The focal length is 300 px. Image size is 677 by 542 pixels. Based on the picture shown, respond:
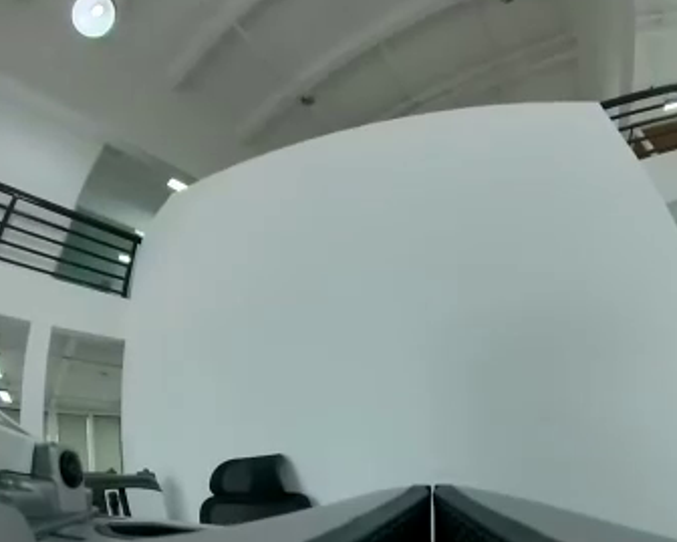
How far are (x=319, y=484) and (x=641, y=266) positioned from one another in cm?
115.8

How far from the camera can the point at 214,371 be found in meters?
1.489

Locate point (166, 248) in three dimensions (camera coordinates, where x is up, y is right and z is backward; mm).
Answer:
(220, -1465, -2635)

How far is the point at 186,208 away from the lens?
2651mm

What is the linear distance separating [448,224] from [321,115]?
4889mm

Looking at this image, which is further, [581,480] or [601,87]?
[601,87]

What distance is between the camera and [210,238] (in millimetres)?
2023

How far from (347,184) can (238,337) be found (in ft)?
2.736

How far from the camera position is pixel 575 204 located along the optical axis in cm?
66.4

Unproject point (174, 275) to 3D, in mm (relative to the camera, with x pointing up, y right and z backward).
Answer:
(1, -1210, -2280)

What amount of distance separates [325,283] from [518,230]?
2.298ft

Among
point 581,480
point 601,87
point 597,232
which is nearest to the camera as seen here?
point 581,480

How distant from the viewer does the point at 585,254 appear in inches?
23.67

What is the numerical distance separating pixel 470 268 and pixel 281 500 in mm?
986

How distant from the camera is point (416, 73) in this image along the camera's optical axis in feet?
14.280

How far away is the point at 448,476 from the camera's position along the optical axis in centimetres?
62.8

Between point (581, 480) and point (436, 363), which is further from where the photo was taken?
point (436, 363)

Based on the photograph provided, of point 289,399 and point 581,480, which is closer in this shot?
point 581,480

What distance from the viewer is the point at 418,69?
4.301 m

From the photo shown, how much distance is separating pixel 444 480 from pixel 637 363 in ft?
1.858

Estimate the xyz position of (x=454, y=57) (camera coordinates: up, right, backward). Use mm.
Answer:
(3277, 1489, -4041)

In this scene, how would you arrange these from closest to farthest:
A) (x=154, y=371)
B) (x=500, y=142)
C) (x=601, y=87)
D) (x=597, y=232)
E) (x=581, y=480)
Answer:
1. (x=581, y=480)
2. (x=597, y=232)
3. (x=500, y=142)
4. (x=154, y=371)
5. (x=601, y=87)

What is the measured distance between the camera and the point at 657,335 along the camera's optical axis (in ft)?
1.379
